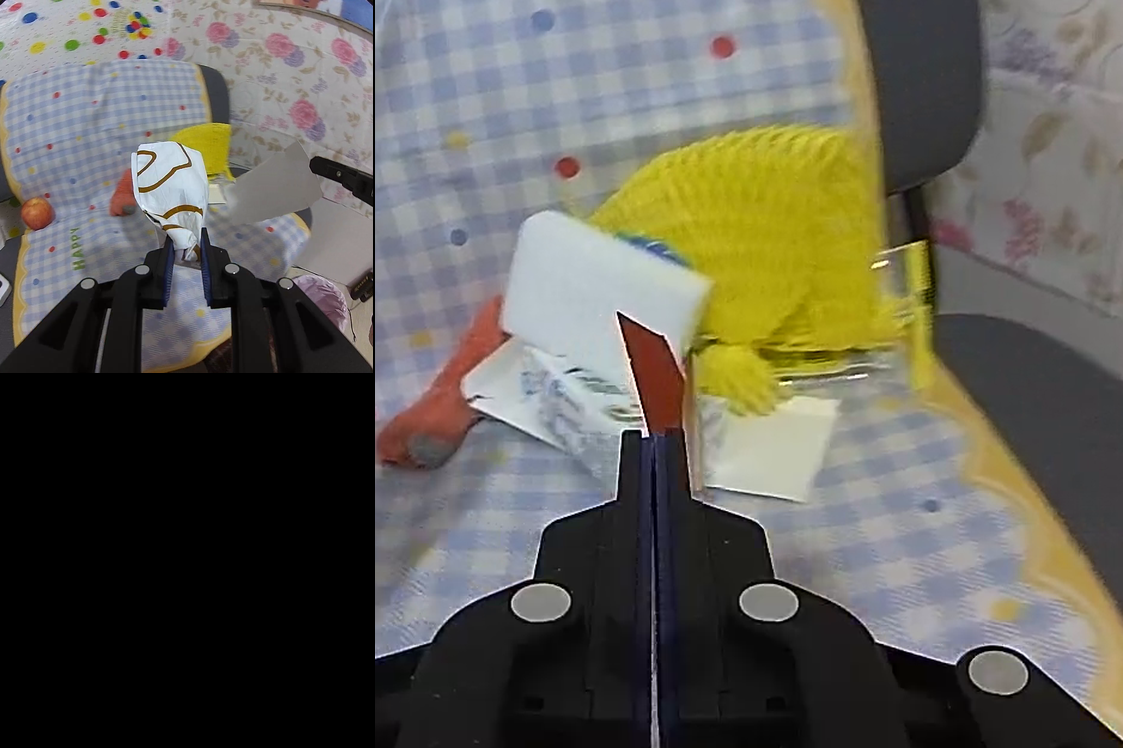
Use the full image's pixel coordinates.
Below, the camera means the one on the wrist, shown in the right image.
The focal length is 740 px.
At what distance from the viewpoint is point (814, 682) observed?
69mm

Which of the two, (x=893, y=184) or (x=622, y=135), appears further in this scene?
(x=893, y=184)

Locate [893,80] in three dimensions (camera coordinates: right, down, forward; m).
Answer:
(0.103, -0.195, 0.468)

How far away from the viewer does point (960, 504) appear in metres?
0.352

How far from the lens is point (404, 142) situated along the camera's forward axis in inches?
16.26

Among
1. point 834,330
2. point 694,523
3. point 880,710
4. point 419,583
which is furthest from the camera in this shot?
point 834,330

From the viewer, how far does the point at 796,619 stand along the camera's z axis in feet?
0.259

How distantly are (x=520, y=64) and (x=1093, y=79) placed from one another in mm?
428

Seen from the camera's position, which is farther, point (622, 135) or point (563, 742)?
point (622, 135)

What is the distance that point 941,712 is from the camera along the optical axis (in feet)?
0.236

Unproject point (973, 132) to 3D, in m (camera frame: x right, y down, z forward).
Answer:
(0.168, -0.169, 0.501)

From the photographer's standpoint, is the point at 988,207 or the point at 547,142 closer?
the point at 547,142

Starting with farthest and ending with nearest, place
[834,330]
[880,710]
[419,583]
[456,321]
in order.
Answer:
[456,321], [834,330], [419,583], [880,710]

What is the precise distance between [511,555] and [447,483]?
0.245ft

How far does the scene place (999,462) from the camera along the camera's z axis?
371 millimetres

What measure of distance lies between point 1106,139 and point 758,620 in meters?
0.561

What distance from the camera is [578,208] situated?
46.4 cm

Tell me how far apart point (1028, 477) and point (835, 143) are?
0.632 ft

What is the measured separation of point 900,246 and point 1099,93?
0.217 metres

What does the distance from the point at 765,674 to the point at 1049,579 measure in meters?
0.269

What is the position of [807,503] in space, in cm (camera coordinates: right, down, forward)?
(3.0, 6.5, 36.5)

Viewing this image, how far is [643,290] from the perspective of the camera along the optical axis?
362mm

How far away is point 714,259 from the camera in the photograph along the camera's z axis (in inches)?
14.93
